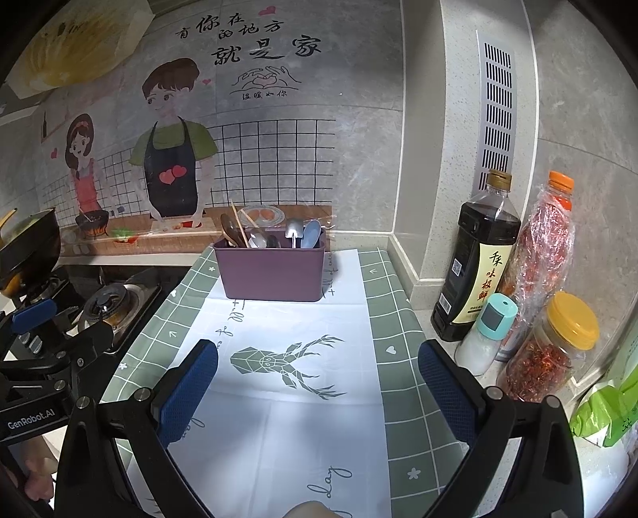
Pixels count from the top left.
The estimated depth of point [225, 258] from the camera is 39.0 centimetres.
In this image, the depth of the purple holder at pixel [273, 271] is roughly 40.3 centimetres.
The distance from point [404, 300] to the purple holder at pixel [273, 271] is 23.0 centimetres.
